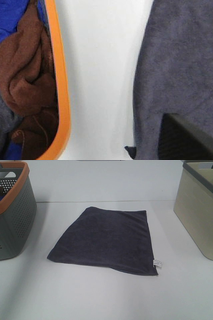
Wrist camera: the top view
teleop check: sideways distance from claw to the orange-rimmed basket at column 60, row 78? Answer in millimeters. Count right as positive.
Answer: -5
